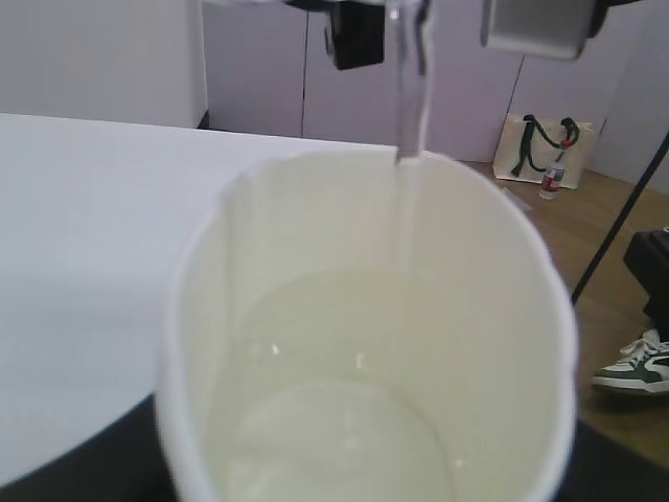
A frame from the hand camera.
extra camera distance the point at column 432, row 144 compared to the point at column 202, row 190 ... 1.77 meters
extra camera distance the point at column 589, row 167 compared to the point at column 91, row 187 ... 1.92 meters
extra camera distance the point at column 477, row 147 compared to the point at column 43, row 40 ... 1.39 meters
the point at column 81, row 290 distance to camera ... 0.28 meters
